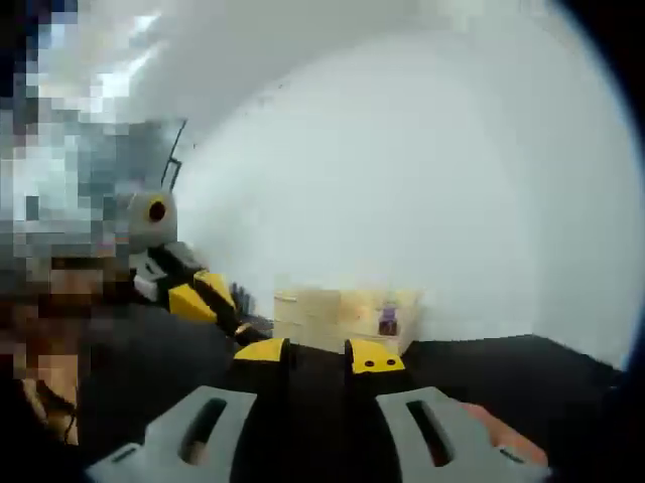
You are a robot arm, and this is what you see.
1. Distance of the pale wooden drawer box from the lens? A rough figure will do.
0.56 m.
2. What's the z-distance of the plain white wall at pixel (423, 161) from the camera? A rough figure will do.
About 0.63 m.
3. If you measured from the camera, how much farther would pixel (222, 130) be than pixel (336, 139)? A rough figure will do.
Around 0.82 m, I think.
